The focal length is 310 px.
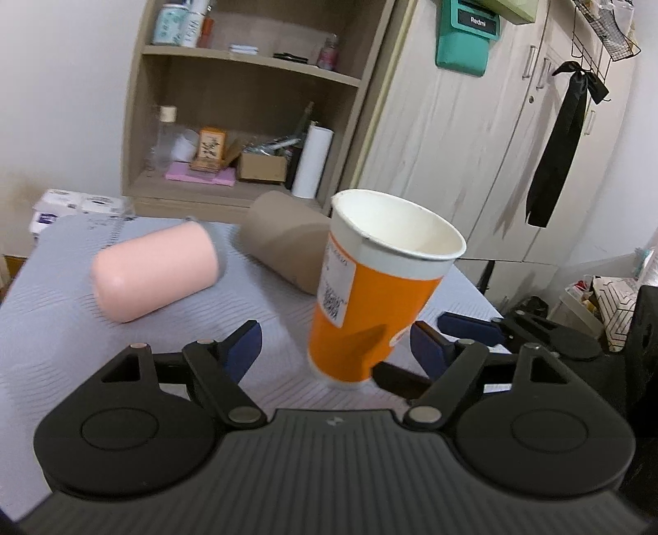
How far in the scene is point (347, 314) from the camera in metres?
0.180

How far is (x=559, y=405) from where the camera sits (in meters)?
0.052

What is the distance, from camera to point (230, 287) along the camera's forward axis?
0.286m

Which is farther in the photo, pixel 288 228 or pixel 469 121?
pixel 469 121

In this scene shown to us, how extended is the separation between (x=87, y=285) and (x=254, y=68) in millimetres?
744

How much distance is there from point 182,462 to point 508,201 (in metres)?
0.944

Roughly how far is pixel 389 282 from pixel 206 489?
13.5 centimetres

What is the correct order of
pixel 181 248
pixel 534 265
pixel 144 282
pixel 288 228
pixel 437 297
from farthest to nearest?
pixel 534 265 → pixel 437 297 → pixel 288 228 → pixel 181 248 → pixel 144 282

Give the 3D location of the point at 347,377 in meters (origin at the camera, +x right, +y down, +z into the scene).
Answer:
(0.011, 0.089, 0.213)

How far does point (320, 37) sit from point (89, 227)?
2.543 feet

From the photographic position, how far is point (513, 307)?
45.72 inches

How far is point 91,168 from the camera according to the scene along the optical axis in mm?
788

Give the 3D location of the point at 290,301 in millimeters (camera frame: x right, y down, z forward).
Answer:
(-41, 44, 297)

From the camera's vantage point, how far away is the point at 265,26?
663 mm

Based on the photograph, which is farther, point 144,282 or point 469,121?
point 469,121

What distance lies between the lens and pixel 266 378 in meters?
0.213

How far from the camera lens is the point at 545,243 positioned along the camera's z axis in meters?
0.992

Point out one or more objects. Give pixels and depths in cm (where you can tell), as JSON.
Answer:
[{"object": "pink cup", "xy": [154, 273], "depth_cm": 20.7}, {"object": "grey table cover", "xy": [61, 329]}, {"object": "brown cup", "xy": [283, 243], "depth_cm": 29.2}, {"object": "orange cup", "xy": [370, 305], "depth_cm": 17.1}]
